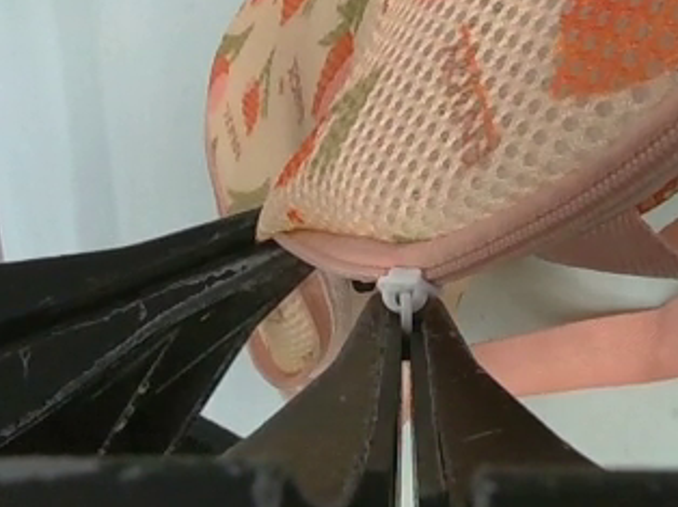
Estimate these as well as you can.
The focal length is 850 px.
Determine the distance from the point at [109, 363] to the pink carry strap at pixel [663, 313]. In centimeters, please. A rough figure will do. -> I get 14 cm.
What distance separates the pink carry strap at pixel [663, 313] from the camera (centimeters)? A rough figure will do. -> It's 22 cm away.
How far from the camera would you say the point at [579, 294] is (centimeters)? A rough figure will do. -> That's 25 cm.
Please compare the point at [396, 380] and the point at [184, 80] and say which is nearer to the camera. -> The nearer one is the point at [396, 380].
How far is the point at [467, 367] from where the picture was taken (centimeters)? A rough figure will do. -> 10 cm.
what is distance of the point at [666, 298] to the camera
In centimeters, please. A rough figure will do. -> Depth: 22 cm.
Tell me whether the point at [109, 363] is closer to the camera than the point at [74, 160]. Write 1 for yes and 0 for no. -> 1
